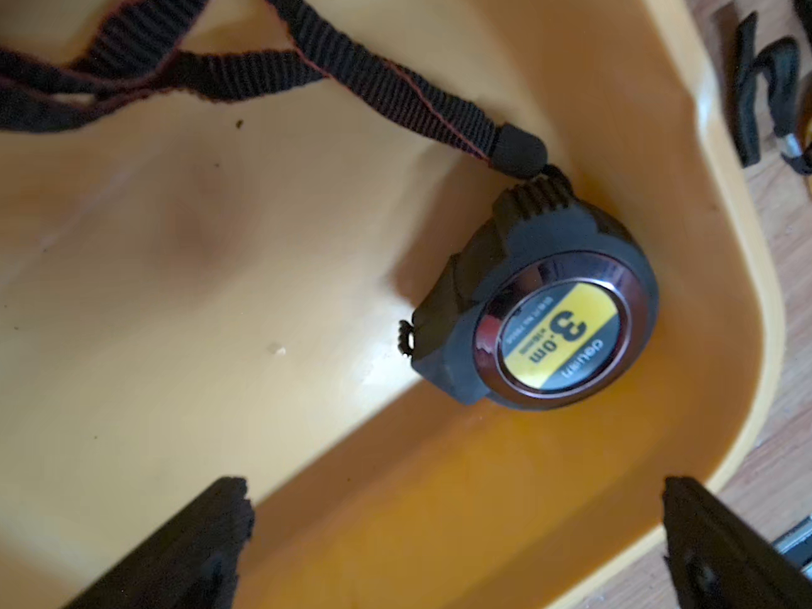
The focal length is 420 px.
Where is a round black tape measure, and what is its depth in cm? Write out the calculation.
Location: (532, 325)
Opposite edges: (467, 403), (614, 219)
Apparent size = sqrt((614 - 467)**2 + (403 - 219)**2) = 236 px
Actual size ~ 6.4 cm
Distance = focal length * actual size / apparent size = 420 * 6.4 / 236 = 11.4 cm
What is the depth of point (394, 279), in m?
0.14
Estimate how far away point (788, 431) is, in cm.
21.1
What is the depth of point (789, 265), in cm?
17.6
